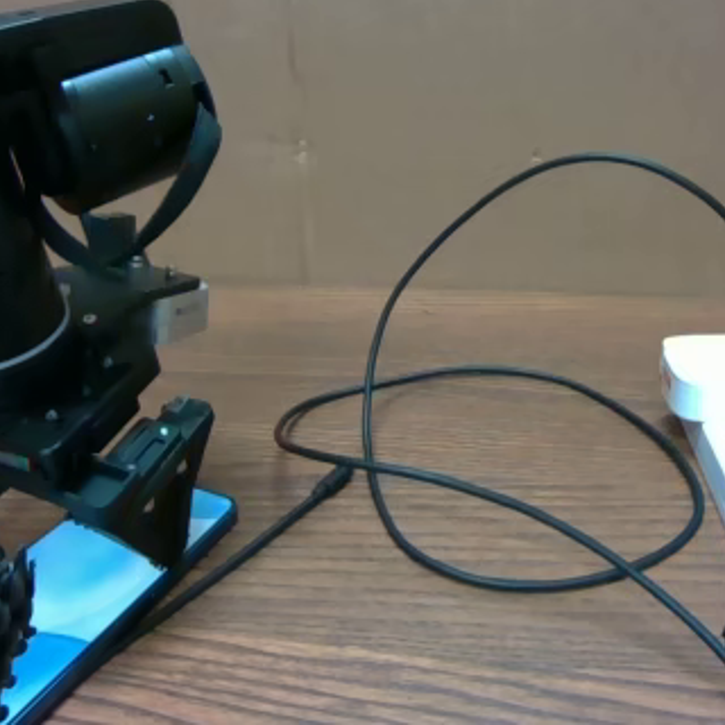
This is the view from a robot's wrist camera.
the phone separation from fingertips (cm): 27.7
